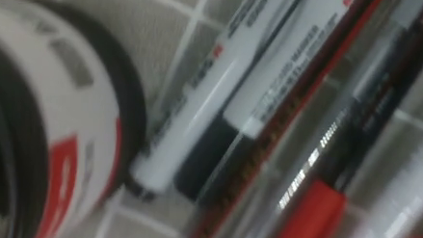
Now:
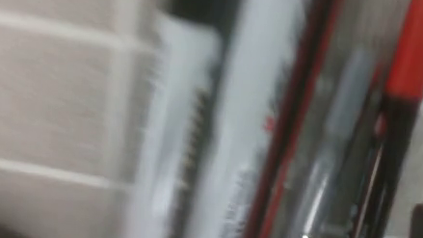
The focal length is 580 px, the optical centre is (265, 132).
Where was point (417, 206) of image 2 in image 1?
on the gripper
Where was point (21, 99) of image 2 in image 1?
out of view
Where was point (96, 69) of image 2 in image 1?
out of view
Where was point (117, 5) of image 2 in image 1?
out of view
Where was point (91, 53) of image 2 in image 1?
out of view
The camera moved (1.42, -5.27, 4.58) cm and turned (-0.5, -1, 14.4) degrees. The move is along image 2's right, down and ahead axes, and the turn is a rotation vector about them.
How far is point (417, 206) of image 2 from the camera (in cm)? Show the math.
Match in image 1: it moves with the camera, so can't triangulate
Depth ~ 11.3 cm
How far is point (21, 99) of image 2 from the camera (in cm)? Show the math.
Match in image 1: out of view, so can't triangulate
Depth ~ 16.6 cm
